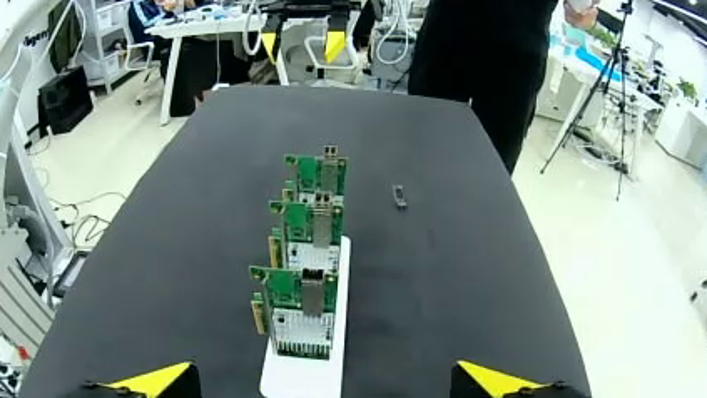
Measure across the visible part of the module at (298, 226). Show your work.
True size ≈ 19.4 cm
Opposite edges: (288, 354), (304, 156)
Size in pixels = √((304 - 288)² + (354 - 156)²) = 199 px
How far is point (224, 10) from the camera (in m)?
1.864
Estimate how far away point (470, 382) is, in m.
0.103
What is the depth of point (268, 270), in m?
0.239
